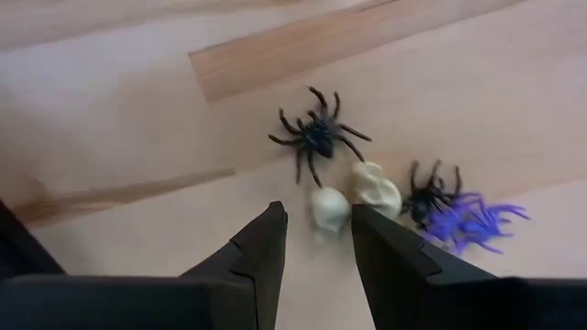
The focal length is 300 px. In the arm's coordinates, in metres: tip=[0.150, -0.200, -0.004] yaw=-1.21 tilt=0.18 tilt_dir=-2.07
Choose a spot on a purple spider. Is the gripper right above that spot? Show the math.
Purple spider: at (472, 221)
Where the gripper would land: (320, 213)
Offset right in the picture: about 0.069 m
Offset up in the picture: about -0.014 m
Picture right, in the arm's axes = (cos(yaw), sin(yaw)) = (cos(-1.21), sin(-1.21)) = (0.353, -0.936)
Picture up, in the arm's axes = (-sin(yaw), cos(yaw)) = (0.936, 0.353)
Move = offset right * picture right + offset up * picture up = 0.069 * (0.353, -0.936) + (-0.014) * (0.936, 0.353) = (0.011, -0.070) m
Goal = tip + move = (0.150, -0.200) + (0.011, -0.070) = (0.161, -0.270) m
Distance to move = sqrt(0.011^2 + (-0.070)^2) = 0.071 m
Lined up (within 0.02 m)? 0.071 >= 0.02, so no
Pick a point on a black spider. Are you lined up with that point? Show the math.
Black spider: at (315, 137)
Where the gripper would land: (320, 213)
Offset right in the picture: about -0.002 m
Offset up in the picture: about 0.029 m
Picture right, in the arm's axes = (cos(yaw), sin(yaw)) = (cos(-1.21), sin(-1.21)) = (0.353, -0.936)
Picture up, in the arm's axes = (-sin(yaw), cos(yaw)) = (0.936, 0.353)
Move = offset right * picture right + offset up * picture up = -0.002 * (0.353, -0.936) + 0.029 * (0.936, 0.353) = (0.026, 0.012) m
Goal = tip + move = (0.150, -0.200) + (0.026, 0.012) = (0.176, -0.188) m
Distance to move = sqrt(0.026^2 + 0.012^2) = 0.029 m
Lined up (within 0.02 m)? 0.029 >= 0.02, so no
